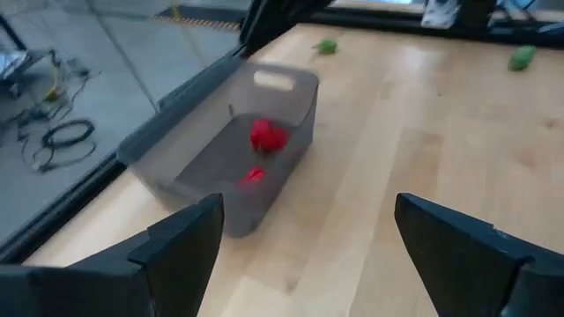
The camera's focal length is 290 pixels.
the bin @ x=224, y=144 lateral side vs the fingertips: left
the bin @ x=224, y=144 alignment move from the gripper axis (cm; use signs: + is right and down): [-8.9, 5.1]
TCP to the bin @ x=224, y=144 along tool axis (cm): 26.0
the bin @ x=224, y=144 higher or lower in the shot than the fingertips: higher
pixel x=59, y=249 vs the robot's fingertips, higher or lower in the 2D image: lower
